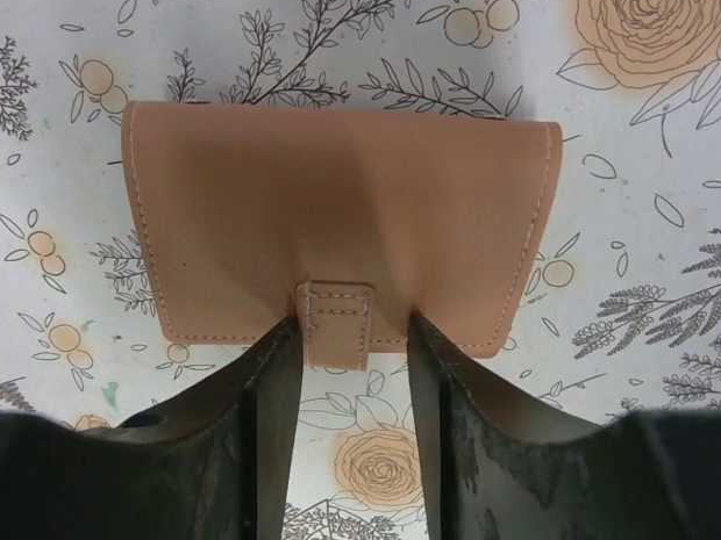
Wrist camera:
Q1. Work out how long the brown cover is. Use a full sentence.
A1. Along its longest axis, the brown cover measures 10.7 cm.

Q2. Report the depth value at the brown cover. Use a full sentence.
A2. The depth of the brown cover is 12.8 cm.

